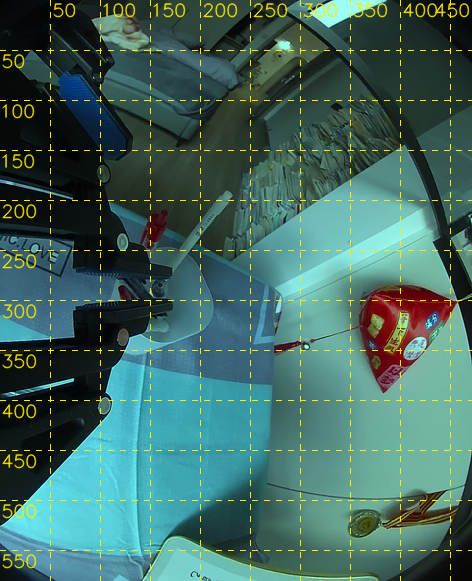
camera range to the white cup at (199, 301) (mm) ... 169
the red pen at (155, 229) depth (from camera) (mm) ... 124
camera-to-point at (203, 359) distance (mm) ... 258
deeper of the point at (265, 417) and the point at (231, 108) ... point at (231, 108)
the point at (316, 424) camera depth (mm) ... 397
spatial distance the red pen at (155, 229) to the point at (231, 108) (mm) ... 3278
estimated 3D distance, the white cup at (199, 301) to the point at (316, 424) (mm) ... 429
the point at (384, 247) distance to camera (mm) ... 418
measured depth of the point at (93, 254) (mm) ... 69
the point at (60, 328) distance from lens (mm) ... 172
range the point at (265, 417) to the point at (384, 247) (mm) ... 444
